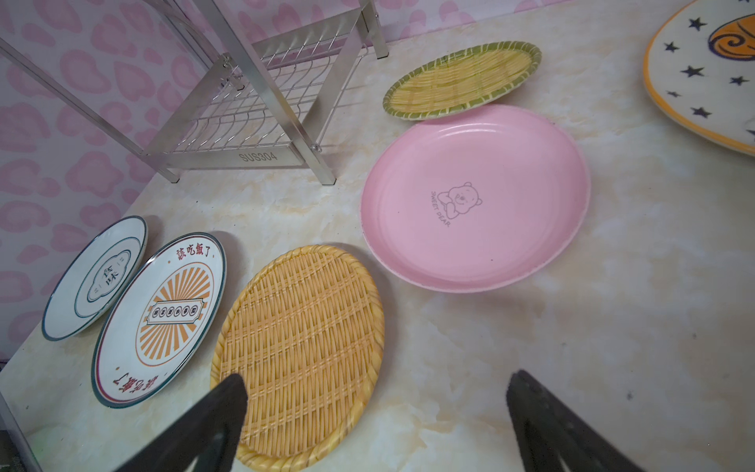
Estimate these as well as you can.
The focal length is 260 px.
Answer with one object name: which is closer to the gripper's fingertips, the pink plate at <476, 195> or the white dark-rimmed plate at <155, 327>?
Options: the white dark-rimmed plate | the pink plate
the pink plate
what move in the camera's directions, left/right, up/down and forward/back, gets the yellow woven plate at <300, 340> to where the pink plate at <476, 195> is?
Options: 0.172 meters to the right, 0.130 meters down, 0.011 meters forward | 0.172 meters to the left, 0.130 meters up, 0.011 meters forward | 0.172 meters to the right, 0.130 meters up, 0.011 meters forward | 0.172 meters to the left, 0.130 meters down, 0.011 meters forward
0.172 meters to the right, 0.130 meters up, 0.011 meters forward
